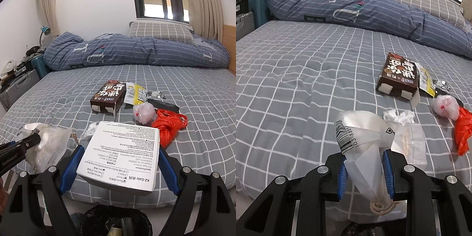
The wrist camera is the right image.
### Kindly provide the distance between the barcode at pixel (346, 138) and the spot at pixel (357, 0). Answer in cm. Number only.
85.1

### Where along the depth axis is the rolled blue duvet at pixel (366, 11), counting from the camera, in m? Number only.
0.632

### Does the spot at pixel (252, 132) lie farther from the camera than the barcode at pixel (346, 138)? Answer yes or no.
Yes.

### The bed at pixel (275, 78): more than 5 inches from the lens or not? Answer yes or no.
Yes.

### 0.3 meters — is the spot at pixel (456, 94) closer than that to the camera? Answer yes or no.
No.

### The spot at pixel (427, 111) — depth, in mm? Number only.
310

